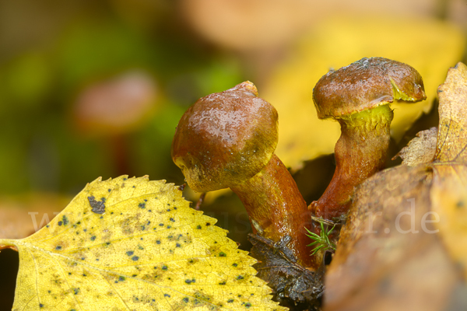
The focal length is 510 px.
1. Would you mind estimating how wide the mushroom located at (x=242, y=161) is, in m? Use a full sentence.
Width-wise, the mushroom located at (x=242, y=161) comes in at 0.015 m.
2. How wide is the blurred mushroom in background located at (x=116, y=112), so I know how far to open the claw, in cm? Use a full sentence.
The estimated width of the blurred mushroom in background located at (x=116, y=112) is 2.0 cm.
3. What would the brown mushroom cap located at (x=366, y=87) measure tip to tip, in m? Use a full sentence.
The longest measurement of the brown mushroom cap located at (x=366, y=87) is around 0.018 m.
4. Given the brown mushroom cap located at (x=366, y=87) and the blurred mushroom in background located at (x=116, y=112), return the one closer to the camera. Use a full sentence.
Of the brown mushroom cap located at (x=366, y=87) and the blurred mushroom in background located at (x=116, y=112), the one in front from the camera's view is the brown mushroom cap.
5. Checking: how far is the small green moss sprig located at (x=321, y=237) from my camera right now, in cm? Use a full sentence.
The range from the camera to the small green moss sprig located at (x=321, y=237) is 8.2 cm.
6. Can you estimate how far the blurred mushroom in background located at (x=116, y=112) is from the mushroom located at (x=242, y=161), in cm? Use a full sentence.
As the crow flies, the mushroom located at (x=242, y=161) to the blurred mushroom in background located at (x=116, y=112) is 6.1 cm.
